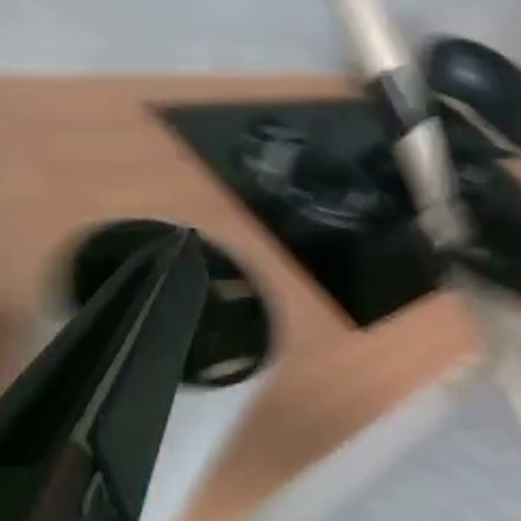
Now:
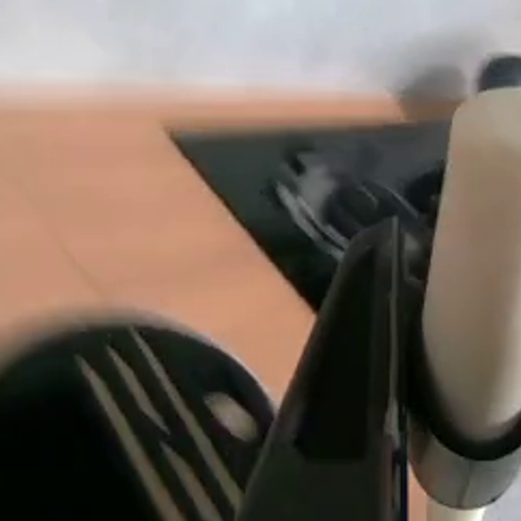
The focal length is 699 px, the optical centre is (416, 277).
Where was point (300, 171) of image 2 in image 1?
[264, 140]
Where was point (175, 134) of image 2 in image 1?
[157, 108]
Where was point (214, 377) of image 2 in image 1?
[227, 265]
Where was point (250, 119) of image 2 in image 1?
[222, 96]
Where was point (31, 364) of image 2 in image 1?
[108, 248]
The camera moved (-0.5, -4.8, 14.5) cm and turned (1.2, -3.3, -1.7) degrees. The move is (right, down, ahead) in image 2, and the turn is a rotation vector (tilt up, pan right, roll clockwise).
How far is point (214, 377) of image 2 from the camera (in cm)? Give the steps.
Match in image 1: (227, 265)
Lens distortion: small
With the camera's turn undone = (227, 265) rotated by (-1.2, 3.3, 1.7) degrees = (270, 275)
Shift in y = 275 - 377 = -102 px
Pixels from centre = 275 - 277 = -2 px
Depth = (focal length · move down - pixels from centre · move ahead) / shift = (699 · (-4.8) - (-2) · 14.5) / (-102) = (-3355.2 - (-29)) / (-102) = -3326.2 / (-102) = 32.6 cm
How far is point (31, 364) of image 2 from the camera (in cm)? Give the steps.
Match in image 1: (108, 248)
Lens distortion: small
With the camera's turn undone = (108, 248) rotated by (-1.2, 3.3, 1.7) degrees = (156, 255)
Shift in x = 156 - 31 = 125 px
Pixels from centre = 156 - 416 = -260 px
Depth = (focal length · move right - pixels from centre · move ahead) / shift = (699 · (-0.5) - (-260) · 14.5) / 125 = (-349.5 - (-3770)) / 125 = 3420.5 / 125 = 27.4 cm
